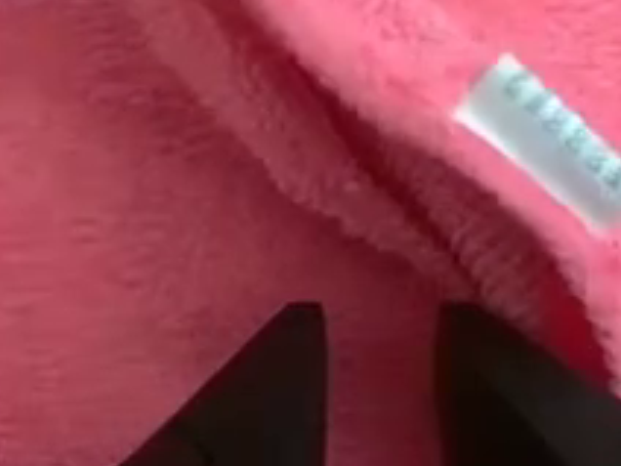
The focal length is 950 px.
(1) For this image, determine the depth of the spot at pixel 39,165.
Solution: 0.119m
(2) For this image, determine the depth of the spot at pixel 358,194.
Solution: 0.115m
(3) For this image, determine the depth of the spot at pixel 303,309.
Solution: 0.104m
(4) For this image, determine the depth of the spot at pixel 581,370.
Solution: 0.107m
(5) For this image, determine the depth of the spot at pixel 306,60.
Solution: 0.109m
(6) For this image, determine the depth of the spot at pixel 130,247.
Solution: 0.117m
